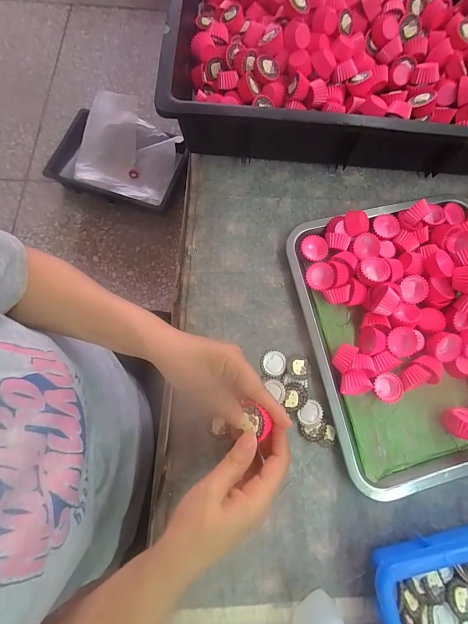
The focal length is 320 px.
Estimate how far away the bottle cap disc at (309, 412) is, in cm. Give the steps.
Edges: (309, 399), (309, 426)
Physical span ≈ 2.9 cm
Apparent span = 426 − 399 = 27 px
Depth = focal length × physical span / apparent span = 320 × 2.9 / 27 = 34.4 cm
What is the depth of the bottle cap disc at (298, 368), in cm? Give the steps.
Edges: (298, 357), (298, 379)
Physical span ≈ 2.5 cm
Apparent span = 379 − 357 = 22 px
Depth = focal length × physical span / apparent span = 320 × 2.5 / 22 = 36.4 cm
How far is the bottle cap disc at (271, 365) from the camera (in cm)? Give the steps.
Edges: (273, 350), (273, 377)
Physical span ≈ 3.0 cm
Apparent span = 377 − 350 = 27 px
Depth = focal length × physical span / apparent span = 320 × 3.0 / 27 = 35.6 cm
